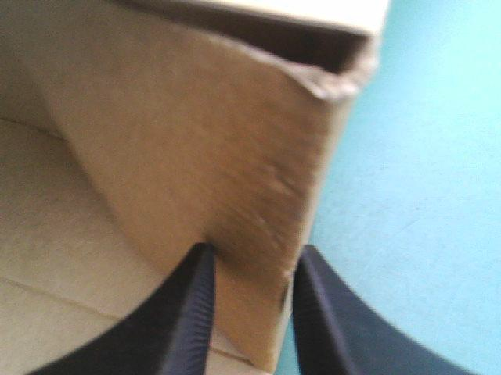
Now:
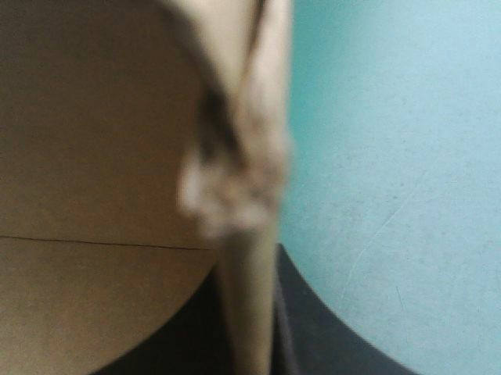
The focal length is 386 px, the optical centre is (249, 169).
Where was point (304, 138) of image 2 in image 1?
[351, 144]
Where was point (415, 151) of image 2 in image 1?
[450, 175]
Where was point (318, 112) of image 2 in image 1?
[367, 124]
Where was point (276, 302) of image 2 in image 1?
on the gripper
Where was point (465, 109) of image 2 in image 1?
[500, 148]
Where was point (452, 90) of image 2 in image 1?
[490, 129]
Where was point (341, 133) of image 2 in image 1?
[386, 147]
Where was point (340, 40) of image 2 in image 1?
[396, 68]
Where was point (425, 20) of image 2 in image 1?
[475, 67]
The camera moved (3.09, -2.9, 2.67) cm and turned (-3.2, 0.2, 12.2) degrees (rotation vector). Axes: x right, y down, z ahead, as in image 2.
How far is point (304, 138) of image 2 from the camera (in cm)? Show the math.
Same point in image 1: (351, 144)
Lens distortion: small
Without the rotation = (351, 144) rotated by (3.2, -0.2, -12.2) degrees = (340, 101)
Disparity in y = 101 − 138 = -37 px
Pixels from centre = 101 − 169 = -68 px
Depth = (focal length × move down − pixels from centre × move ahead) ÷ disparity = (386 × (-2.9) − (-68) × 2.67) ÷ (-37) = (-1119.4 − (-181.56)) ÷ (-37) = -937.84 ÷ (-37) = 25.3 cm
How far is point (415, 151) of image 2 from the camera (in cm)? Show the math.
Same point in image 1: (450, 175)
Lens distortion: small
Without the rotation = (450, 175) rotated by (3.2, -0.2, -12.2) degrees = (443, 111)
Disparity in y = 111 − 151 = -40 px
Pixels from centre = 111 − 169 = -58 px
Depth = (focal length × move down − pixels from centre × move ahead) ÷ disparity = (386 × (-2.9) − (-58) × 2.67) ÷ (-40) = (-1119.4 − (-154.86)) ÷ (-40) = -964.54 ÷ (-40) = 24.1 cm
